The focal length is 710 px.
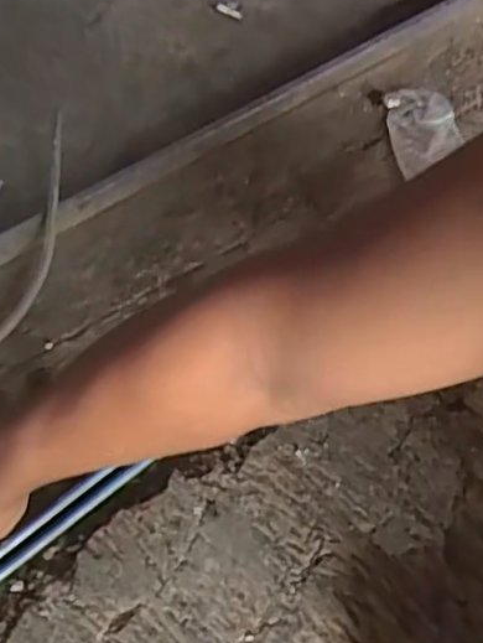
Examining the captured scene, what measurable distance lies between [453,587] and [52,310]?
0.462 m

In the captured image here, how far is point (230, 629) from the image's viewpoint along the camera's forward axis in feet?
1.767

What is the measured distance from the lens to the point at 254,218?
81.8cm

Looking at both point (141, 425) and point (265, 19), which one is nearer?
point (141, 425)

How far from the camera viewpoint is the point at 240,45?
3.601 feet

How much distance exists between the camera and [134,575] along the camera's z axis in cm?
56.2

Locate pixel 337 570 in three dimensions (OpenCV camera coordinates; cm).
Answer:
(7.7, 20.0, 56.4)

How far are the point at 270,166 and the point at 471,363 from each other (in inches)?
25.32

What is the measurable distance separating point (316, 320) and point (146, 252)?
1.784 ft

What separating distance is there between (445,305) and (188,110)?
2.704ft

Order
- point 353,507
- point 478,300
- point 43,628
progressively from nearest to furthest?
point 478,300 < point 43,628 < point 353,507

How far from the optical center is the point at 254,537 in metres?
0.580

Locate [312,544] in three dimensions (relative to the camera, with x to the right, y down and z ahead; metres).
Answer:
(0.058, 0.183, 0.577)

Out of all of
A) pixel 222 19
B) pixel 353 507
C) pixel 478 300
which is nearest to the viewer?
pixel 478 300

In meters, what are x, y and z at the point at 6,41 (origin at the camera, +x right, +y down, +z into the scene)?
(-0.368, -0.438, 1.117)

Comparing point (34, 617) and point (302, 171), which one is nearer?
point (34, 617)

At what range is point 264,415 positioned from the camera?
33.4 centimetres

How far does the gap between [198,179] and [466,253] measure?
25.73 inches

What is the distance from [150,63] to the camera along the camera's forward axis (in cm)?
103.5

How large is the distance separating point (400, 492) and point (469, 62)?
0.650 meters

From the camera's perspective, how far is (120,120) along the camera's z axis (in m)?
0.963

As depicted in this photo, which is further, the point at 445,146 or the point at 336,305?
the point at 445,146

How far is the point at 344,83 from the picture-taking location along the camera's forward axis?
948 mm
